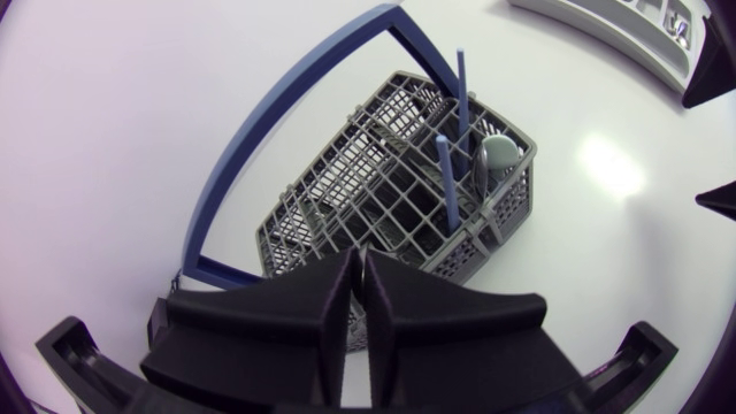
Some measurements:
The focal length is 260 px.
Operator: Could you tell me how far apart the spot at pixel (309, 76) and the spot at pixel (366, 393) really are?
[1] 31.3 centimetres [2] 43.9 centimetres [3] 61.5 centimetres [4] 22.4 centimetres
Robot: [1]
Operator: Compared with the spot at pixel (550, 280), is the spot at pixel (366, 393) closer to the camera?
[1] Yes [2] No
Robot: [2]
Operator: How far does the spot at pixel (167, 93) sit from the spot at pixel (550, 280)?
[1] 33.4 centimetres [2] 66.6 centimetres
Robot: [2]
Operator: I'd like the distance from the camera to the spot at pixel (346, 401).
[1] 6.8 centimetres [2] 12.7 centimetres [3] 23.7 centimetres [4] 3.6 centimetres
Robot: [3]
Operator: Is the spot at pixel (536, 66) further back in the scene than the spot at pixel (316, 212)?
[1] Yes [2] No
Robot: [1]
Operator: Give the depth of the spot at pixel (167, 93) relative to the camera.
[1] 9.8 centimetres [2] 40.4 centimetres [3] 4.8 centimetres [4] 19.9 centimetres
Robot: [2]
Operator: Checking: how far is the spot at pixel (309, 76) from my camera right now?
[1] 11.8 centimetres [2] 6.6 centimetres [3] 20.9 centimetres
Robot: [1]
